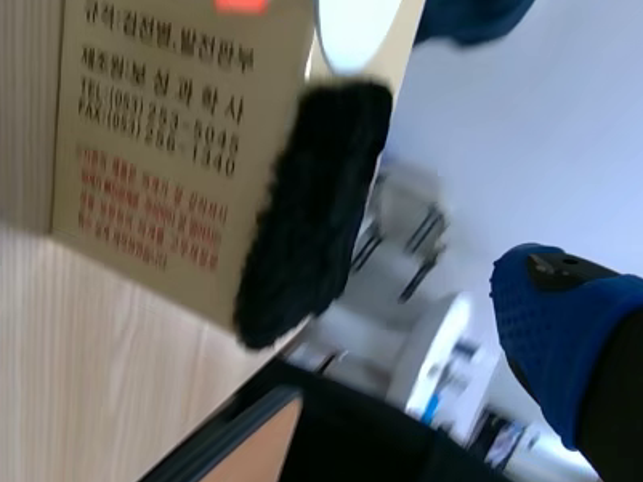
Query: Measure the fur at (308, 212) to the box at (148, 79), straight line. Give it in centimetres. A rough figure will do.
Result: Just about 7 cm.
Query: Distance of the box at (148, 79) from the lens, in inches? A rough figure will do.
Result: Close to 8 in.
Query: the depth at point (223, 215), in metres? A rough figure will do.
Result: Roughly 0.21 m from the viewpoint.
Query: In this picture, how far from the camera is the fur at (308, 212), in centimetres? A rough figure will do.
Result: The fur at (308, 212) sits about 21 cm away.
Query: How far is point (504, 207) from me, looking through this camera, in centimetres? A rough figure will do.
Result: Point (504, 207) sits about 209 cm away.
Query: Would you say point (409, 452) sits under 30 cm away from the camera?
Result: no
